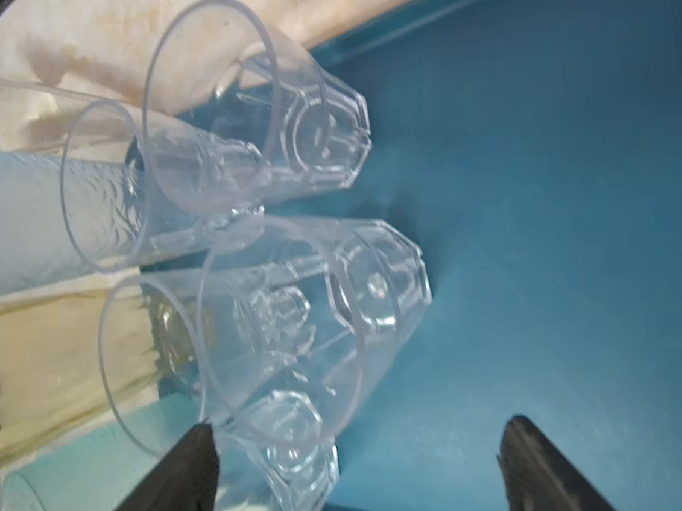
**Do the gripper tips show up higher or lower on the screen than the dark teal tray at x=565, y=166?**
Lower

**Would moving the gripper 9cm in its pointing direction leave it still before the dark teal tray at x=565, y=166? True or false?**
True

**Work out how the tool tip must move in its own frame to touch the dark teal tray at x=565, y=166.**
Right: 92mm, then up: 24mm, then forward: 113mm

